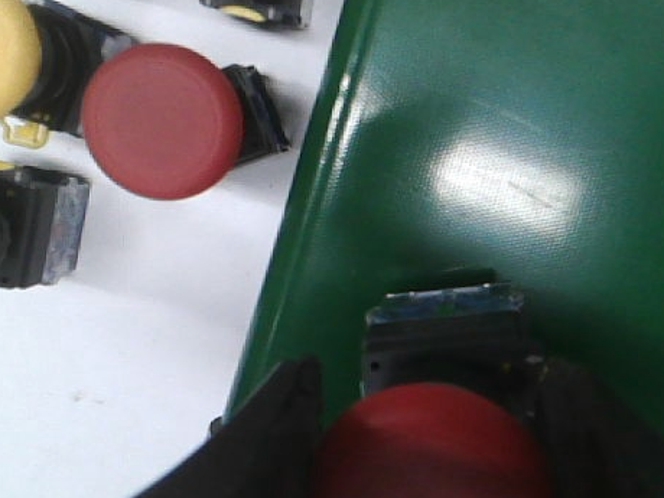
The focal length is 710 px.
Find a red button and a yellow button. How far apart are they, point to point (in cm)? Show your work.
Red button: pixel (162, 119), depth: about 17.1 cm
Yellow button: pixel (5, 51), depth: about 16.9 cm
Difference across the image: about 3.9 cm
Depth difference = 17.1 - 16.9 = 0.2 cm
Total distance = sqrt(difference across the image^2 + depth difference^2) = sqrt(3.9^2 + 0.2^2) = 3.9 cm
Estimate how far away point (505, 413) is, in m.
0.118
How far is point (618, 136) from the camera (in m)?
0.183
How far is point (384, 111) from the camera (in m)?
0.179
